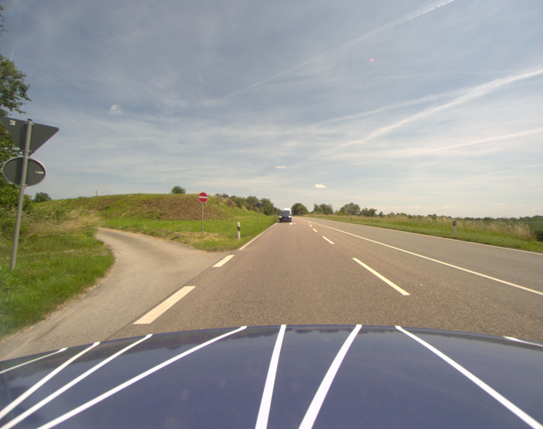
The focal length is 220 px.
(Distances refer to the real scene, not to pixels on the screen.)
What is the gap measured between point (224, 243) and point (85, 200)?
33.0 meters

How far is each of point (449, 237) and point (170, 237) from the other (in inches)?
609

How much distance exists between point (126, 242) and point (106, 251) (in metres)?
2.64

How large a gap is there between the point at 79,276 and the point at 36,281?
0.87 meters

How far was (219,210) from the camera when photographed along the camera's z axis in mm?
29037

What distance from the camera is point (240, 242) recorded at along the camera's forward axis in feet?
39.5

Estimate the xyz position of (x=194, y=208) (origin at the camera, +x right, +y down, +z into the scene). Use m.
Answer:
(-8.96, -0.69, 26.95)

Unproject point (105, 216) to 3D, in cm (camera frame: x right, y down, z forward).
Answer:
(-1809, 22, 2553)

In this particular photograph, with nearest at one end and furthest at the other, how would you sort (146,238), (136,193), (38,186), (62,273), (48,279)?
1. (38,186)
2. (48,279)
3. (62,273)
4. (146,238)
5. (136,193)

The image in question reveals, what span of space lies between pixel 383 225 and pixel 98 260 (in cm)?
1956

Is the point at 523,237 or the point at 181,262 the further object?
the point at 523,237

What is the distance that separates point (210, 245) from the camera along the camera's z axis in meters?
11.0

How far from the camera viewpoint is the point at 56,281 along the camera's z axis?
5.26m

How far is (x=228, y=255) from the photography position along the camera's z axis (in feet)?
29.4

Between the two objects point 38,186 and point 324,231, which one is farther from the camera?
point 324,231

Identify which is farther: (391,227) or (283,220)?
(283,220)

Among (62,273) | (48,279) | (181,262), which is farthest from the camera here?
(181,262)

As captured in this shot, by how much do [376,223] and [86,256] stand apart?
2382 centimetres

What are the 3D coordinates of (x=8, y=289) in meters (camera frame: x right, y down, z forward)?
(-4.81, 1.38, 4.39)

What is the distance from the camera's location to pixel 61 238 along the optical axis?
987 centimetres

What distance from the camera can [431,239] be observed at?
38.3 feet

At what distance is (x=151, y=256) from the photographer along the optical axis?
30.1 ft

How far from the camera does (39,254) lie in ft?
28.0
